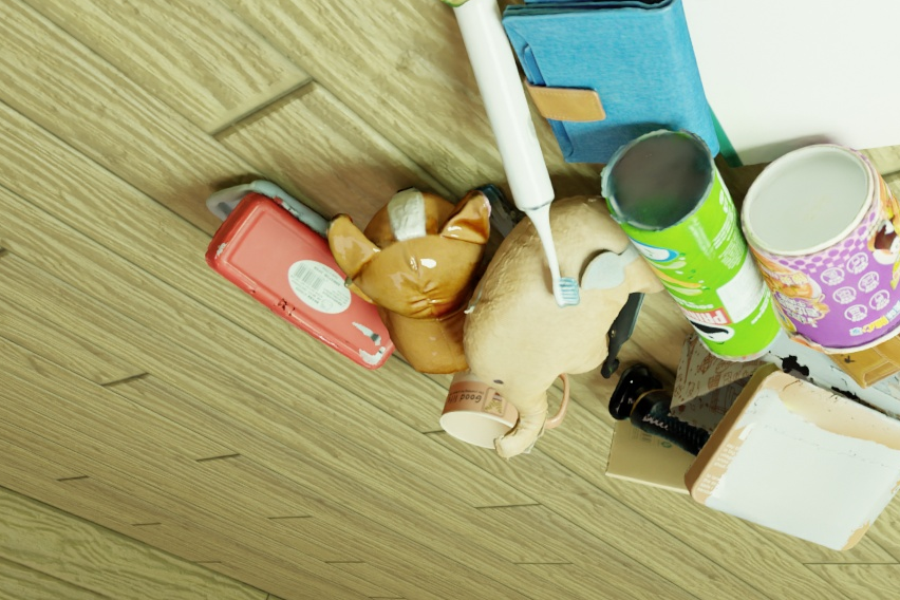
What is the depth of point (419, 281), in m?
0.699
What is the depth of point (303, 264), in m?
0.821
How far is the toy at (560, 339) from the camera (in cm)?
73.5
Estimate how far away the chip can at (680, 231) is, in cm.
66.2
